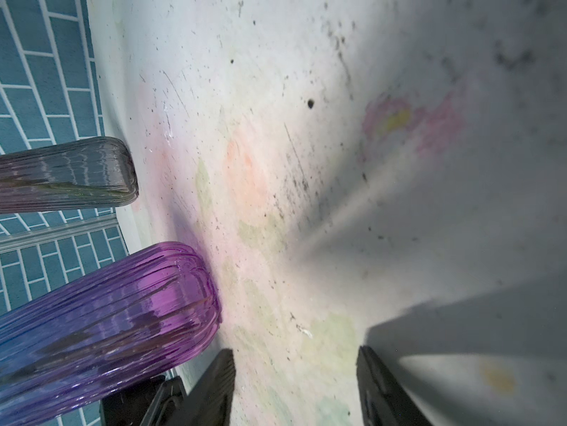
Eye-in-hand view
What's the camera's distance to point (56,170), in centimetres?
35.2 cm
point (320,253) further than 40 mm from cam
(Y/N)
Y
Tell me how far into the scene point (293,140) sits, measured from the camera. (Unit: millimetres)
103 mm
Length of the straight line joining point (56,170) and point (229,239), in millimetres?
346 mm
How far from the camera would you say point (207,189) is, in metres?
0.183 m
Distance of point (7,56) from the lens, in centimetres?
40.8 cm
